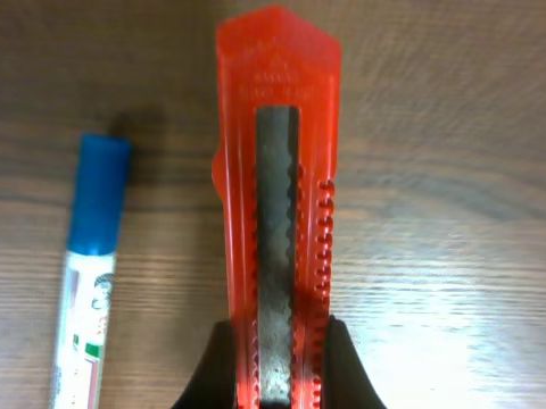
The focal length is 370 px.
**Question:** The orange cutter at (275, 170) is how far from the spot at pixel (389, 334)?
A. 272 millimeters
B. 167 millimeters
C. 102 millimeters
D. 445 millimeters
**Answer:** C

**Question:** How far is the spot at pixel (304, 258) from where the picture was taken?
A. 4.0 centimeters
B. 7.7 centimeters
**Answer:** B

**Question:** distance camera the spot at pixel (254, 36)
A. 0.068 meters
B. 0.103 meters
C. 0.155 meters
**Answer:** A

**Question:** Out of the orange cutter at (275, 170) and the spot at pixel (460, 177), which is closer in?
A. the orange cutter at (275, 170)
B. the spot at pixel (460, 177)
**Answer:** A

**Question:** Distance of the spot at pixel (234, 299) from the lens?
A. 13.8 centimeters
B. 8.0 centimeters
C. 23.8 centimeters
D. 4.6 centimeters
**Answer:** B

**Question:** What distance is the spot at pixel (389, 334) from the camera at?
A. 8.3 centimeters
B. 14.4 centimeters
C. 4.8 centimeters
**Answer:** B

